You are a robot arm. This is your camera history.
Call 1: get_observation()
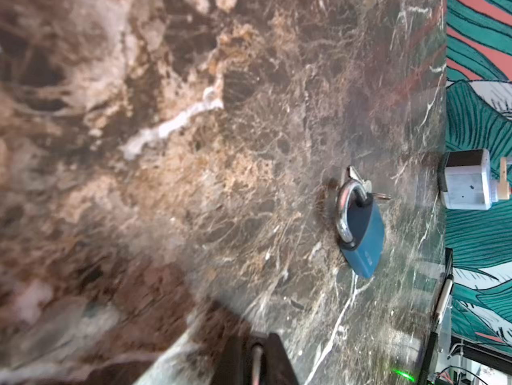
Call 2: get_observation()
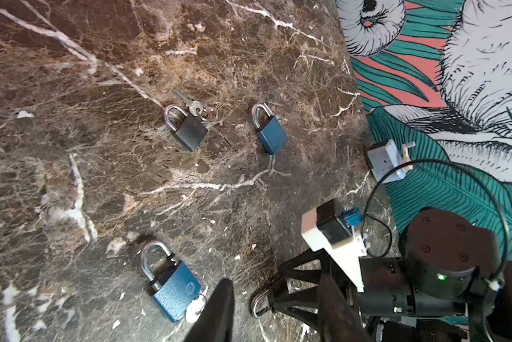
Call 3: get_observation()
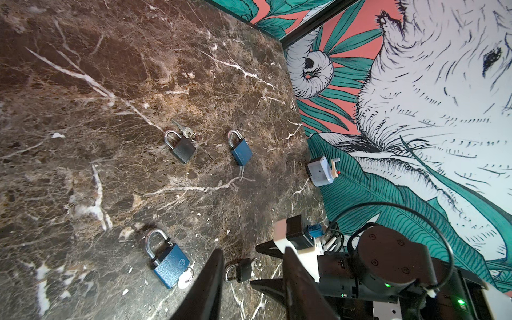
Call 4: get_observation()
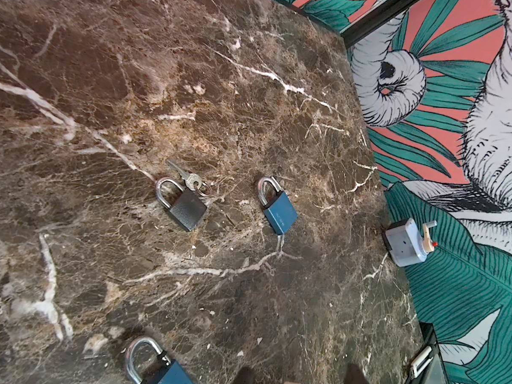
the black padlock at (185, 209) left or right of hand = Left
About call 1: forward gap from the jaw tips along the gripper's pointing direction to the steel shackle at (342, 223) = 8.1 cm
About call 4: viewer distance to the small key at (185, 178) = 29.3 cm
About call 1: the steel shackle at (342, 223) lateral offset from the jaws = 5.9 cm right
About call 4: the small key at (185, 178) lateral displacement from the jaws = 10.9 cm left
